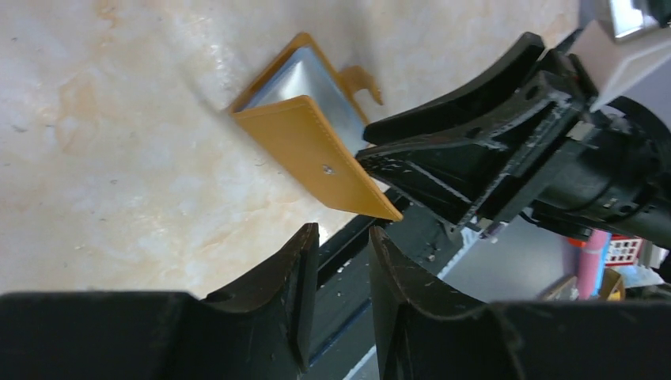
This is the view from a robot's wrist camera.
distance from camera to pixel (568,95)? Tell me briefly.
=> About 15.1 centimeters.
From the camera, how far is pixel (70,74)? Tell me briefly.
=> Approximately 16.8 centimeters.
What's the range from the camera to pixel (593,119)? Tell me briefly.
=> Around 15.6 centimeters.
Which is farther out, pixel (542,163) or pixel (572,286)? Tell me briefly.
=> The farther one is pixel (572,286).
